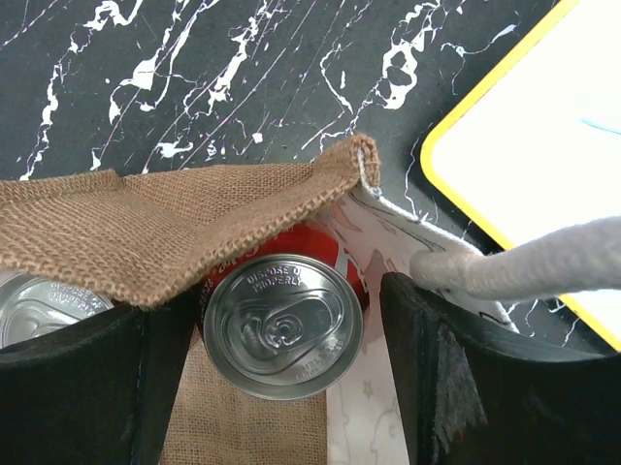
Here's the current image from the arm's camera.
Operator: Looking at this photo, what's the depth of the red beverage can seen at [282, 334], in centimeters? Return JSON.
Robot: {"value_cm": 13.2}
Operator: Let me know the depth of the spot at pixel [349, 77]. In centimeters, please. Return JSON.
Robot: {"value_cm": 24.0}
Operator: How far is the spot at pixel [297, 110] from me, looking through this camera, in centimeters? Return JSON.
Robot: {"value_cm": 24.0}
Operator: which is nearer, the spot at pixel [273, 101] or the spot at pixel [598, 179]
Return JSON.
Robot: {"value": "spot at pixel [598, 179]"}
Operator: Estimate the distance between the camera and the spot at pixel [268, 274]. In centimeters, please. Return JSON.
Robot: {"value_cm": 12.7}
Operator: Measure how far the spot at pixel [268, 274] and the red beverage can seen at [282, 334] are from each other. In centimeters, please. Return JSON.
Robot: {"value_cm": 2.2}
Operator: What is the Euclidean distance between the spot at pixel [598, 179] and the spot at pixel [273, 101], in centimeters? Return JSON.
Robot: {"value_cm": 18.4}
